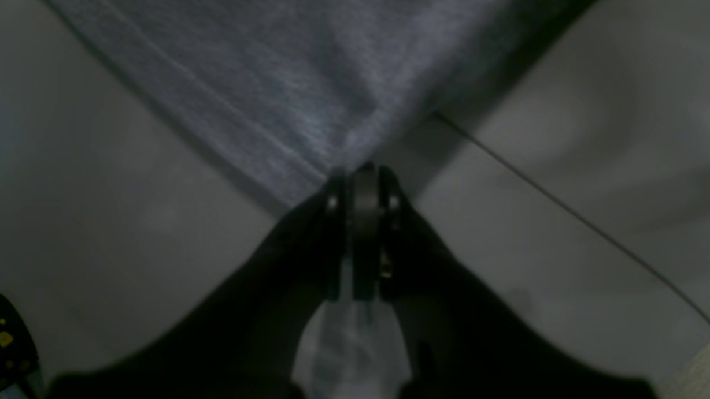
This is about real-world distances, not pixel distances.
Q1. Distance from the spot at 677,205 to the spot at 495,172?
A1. The real-world distance between the spot at 495,172 and the spot at 677,205 is approximately 4.8 cm.

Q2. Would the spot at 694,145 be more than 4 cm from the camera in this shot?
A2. Yes

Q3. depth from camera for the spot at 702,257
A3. Along the camera's viewing axis, the spot at 702,257 is 8.4 cm out.

